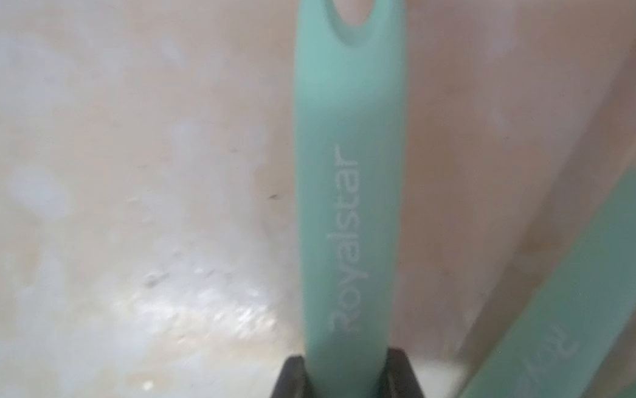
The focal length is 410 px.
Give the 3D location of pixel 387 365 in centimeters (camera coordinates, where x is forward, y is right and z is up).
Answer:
(8.4, 1.4, -3.0)

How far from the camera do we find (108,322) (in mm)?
128

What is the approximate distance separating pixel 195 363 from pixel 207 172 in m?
0.054

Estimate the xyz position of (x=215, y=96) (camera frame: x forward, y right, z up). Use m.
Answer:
(0.107, -0.027, 0.026)

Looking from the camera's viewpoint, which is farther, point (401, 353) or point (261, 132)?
point (261, 132)

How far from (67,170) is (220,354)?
6.5 centimetres

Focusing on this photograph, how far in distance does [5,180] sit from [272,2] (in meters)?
0.089

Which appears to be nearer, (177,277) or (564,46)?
(564,46)

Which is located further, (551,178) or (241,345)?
(241,345)

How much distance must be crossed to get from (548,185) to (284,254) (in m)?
0.072

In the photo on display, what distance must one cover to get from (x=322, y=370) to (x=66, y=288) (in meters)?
0.087

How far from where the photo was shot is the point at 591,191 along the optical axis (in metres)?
0.101

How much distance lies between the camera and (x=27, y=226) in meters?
0.123

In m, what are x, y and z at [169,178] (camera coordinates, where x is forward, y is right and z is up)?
(0.115, -0.040, 0.006)

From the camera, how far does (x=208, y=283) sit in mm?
121

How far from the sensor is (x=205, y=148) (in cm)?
11.1

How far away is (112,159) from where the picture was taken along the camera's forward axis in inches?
4.53

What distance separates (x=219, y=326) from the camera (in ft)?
0.408

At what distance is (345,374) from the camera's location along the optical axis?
0.267 ft

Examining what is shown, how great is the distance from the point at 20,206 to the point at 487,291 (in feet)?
0.436

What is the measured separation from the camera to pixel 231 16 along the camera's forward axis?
0.334 ft
